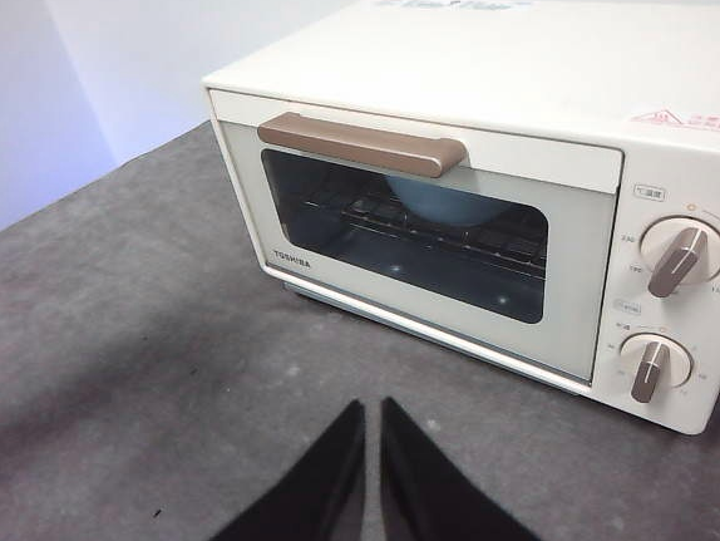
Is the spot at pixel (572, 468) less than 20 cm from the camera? no
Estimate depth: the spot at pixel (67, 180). approximately 100.9 cm
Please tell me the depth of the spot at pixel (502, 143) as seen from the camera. approximately 29.0 cm
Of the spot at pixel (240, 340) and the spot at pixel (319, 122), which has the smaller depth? the spot at pixel (319, 122)
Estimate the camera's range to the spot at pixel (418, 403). approximately 40.7 cm
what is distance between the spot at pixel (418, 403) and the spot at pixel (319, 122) approximately 20.7 cm
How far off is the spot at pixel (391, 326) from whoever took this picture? approximately 45.9 cm
